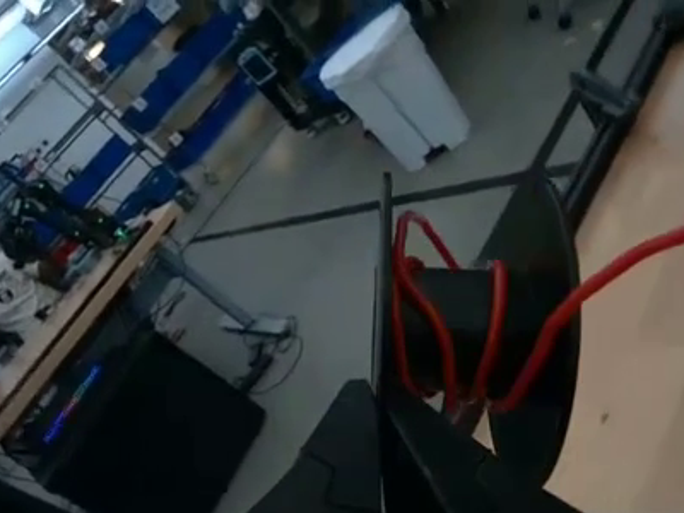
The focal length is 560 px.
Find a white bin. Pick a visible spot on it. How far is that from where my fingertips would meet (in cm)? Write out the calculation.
Where the fingertips would meet: pixel (391, 409), depth: about 11.0 cm
White bin: pixel (380, 74), depth: about 227.7 cm
Ahead = object depth - fingertip depth = 227.7 - 11.0 = 216.7 cm
Right of the fingertips: about 15.6 cm
Down from the fingertips: about -100.3 cm
Total distance = sqrt(ahead^2 + right^2 + down^2) = sqrt(216.7^2 + 15.6^2 + (-100.3)^2) = 239.3 cm
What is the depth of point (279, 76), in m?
3.658
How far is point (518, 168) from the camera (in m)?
2.055
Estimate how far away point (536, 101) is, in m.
2.266
